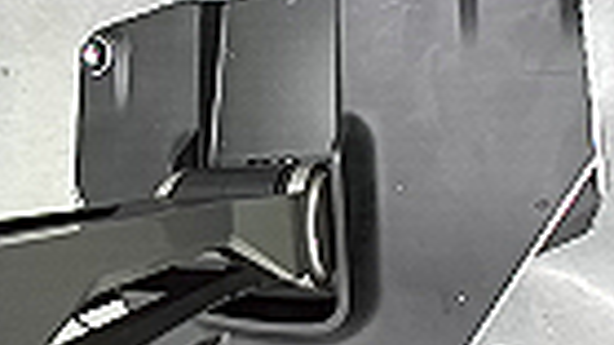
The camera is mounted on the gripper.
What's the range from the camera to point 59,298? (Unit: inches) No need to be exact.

That's 6 in.

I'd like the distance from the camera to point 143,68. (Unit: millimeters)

I'd say 556 mm.

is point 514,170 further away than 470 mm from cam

no

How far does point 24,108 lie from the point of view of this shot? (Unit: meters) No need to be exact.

It's 1.05 m away.

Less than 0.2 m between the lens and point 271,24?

no

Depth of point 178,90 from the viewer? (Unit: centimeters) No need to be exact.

Roughly 53 cm from the viewpoint.

